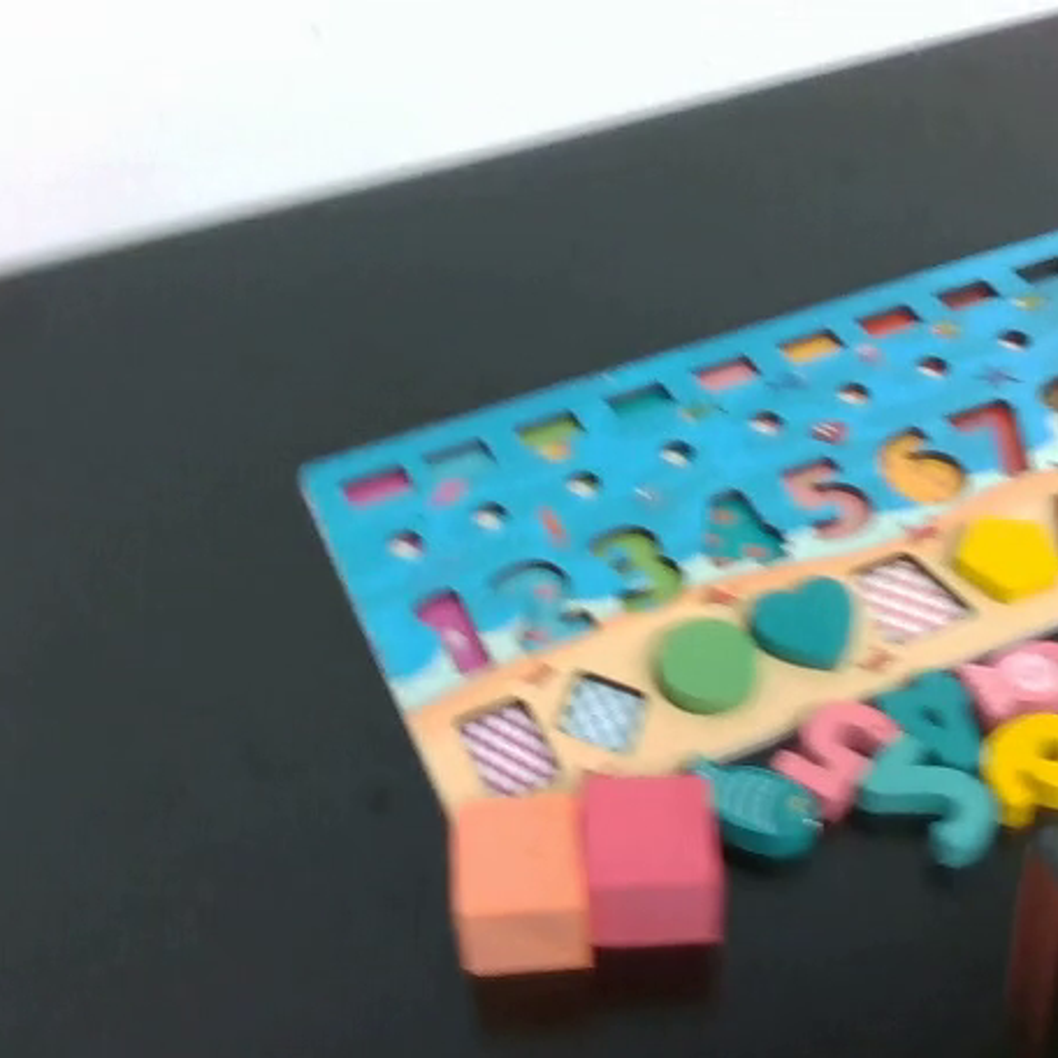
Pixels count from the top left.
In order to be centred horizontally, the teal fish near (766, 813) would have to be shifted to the left.
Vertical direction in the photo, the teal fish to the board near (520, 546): up.
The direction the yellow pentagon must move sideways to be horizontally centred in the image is left.
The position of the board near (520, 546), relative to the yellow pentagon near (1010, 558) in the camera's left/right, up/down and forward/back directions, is 0.166 meters left, 0.004 meters up and 0.009 meters forward.
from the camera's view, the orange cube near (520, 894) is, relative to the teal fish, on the left.
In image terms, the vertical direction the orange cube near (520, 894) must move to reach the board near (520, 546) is up.
